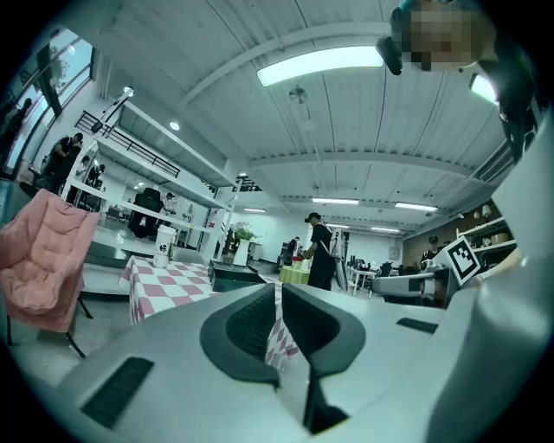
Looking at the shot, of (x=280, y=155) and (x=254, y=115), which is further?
(x=280, y=155)

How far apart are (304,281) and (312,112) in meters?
2.47

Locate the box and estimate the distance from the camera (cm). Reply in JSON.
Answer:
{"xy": [234, 275], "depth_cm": 60.7}

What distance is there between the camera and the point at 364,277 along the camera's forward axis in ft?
13.32

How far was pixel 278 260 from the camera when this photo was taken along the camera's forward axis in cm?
491.6

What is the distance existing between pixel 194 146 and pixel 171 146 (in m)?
2.63

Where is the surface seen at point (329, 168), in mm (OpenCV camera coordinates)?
(1167, -1166, 2679)

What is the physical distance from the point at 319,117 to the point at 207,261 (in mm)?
2741

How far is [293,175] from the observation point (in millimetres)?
3277

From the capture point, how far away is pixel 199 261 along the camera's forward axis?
3.267ft

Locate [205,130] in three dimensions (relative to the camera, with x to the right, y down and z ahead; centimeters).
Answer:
(-127.6, -162.7, 190.3)

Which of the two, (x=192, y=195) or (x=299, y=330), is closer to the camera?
(x=299, y=330)

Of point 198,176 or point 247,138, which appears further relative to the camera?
point 247,138

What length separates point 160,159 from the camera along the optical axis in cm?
451.2

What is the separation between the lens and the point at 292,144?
2.28 meters

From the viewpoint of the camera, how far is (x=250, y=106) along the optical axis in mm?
1610

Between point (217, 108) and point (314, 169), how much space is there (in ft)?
7.45

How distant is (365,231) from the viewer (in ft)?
16.96
